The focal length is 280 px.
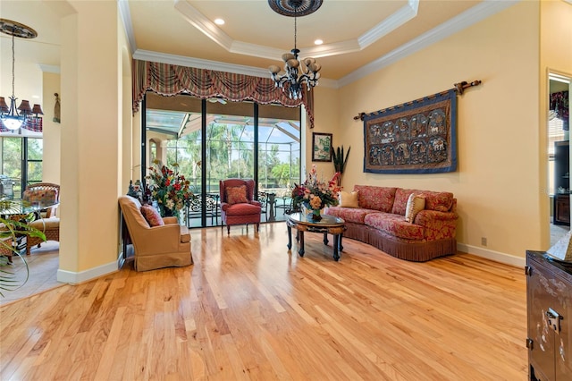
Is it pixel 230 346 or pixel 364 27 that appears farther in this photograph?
pixel 364 27

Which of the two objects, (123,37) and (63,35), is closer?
(63,35)

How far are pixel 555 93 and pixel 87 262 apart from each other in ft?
28.8

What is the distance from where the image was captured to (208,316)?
237cm

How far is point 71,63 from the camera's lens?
3041mm

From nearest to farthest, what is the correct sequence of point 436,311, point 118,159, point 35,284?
point 436,311, point 35,284, point 118,159

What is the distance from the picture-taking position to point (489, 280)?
10.4ft

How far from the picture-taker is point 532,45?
3482 millimetres

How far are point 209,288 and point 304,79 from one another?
316cm

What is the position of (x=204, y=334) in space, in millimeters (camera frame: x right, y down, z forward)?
(-608, 1072, 2082)

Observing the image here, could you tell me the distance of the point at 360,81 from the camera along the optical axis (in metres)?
6.39

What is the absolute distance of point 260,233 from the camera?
565 centimetres

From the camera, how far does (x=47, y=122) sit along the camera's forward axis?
5.66 meters

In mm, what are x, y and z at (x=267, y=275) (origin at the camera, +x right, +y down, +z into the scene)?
(-219, 1011, 3355)

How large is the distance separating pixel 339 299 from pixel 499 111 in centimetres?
340

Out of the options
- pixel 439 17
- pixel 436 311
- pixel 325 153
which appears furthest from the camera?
pixel 325 153

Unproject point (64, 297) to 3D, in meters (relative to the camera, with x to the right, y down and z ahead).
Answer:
(-2.14, 1.04, 2.72)

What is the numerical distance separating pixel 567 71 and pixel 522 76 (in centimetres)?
63

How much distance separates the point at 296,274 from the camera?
11.1 feet

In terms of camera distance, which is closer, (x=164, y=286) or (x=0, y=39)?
(x=164, y=286)

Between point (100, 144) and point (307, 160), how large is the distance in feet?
14.4

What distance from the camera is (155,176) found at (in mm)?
4625

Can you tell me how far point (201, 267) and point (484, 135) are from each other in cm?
434
